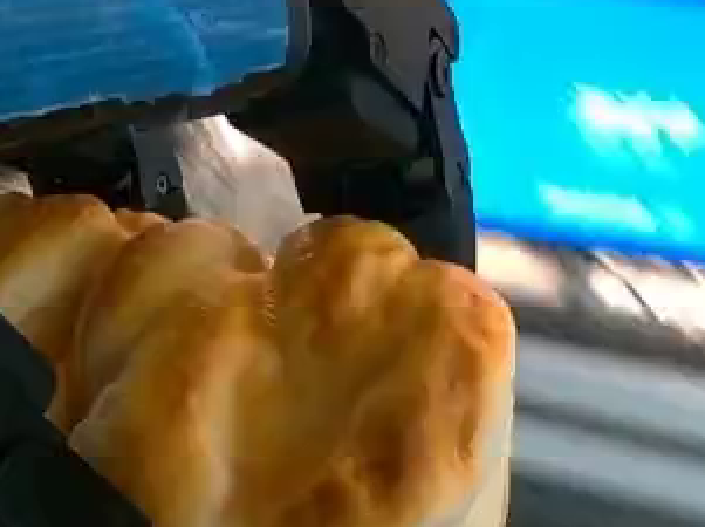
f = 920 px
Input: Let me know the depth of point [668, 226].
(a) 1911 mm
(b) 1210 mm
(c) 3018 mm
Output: b
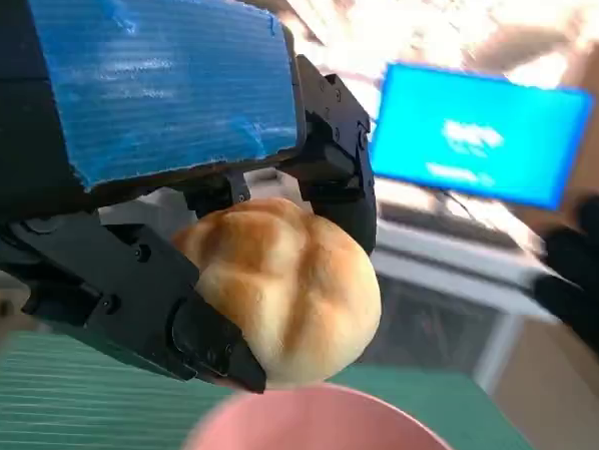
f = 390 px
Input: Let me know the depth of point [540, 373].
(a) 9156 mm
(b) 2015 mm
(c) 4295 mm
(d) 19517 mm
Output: b
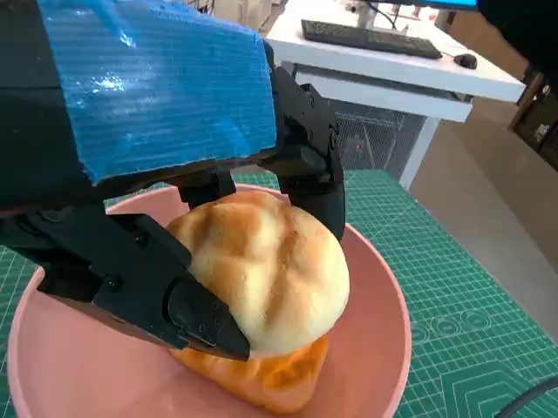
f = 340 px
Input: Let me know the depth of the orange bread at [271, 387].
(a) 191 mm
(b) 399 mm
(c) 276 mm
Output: a
